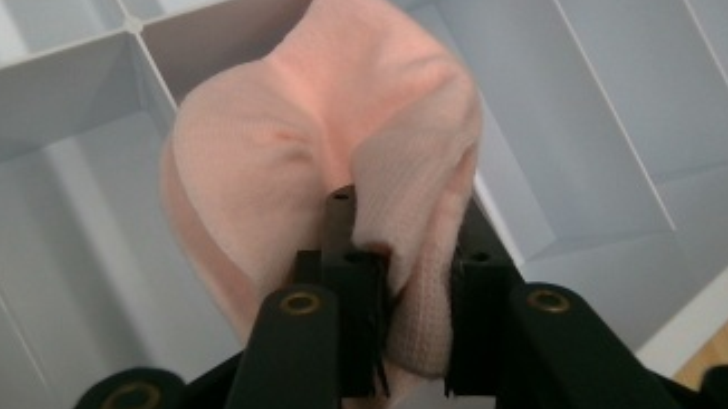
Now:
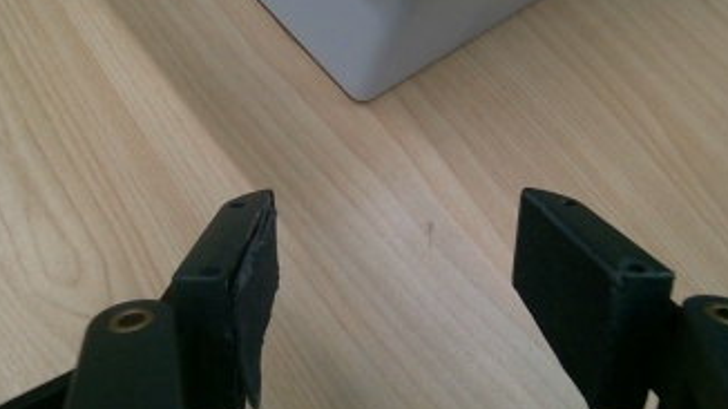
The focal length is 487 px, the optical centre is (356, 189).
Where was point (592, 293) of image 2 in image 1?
on the gripper
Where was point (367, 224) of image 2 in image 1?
out of view
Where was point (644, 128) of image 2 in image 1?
out of view
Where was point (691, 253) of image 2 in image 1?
out of view
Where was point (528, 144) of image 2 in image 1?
out of view
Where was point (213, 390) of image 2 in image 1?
on the gripper
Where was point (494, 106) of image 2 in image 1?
out of view
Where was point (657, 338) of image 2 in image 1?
on the gripper
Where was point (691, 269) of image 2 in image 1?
out of view
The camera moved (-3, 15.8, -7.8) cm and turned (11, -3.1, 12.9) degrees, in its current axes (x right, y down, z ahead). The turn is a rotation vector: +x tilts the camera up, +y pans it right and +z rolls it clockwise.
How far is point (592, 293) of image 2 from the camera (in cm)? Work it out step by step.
In image 1: it moves with the camera, so can't triangulate
Depth ≈ 7.3 cm
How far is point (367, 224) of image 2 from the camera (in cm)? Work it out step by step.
In image 1: out of view, so can't triangulate
Depth ≈ 17.2 cm
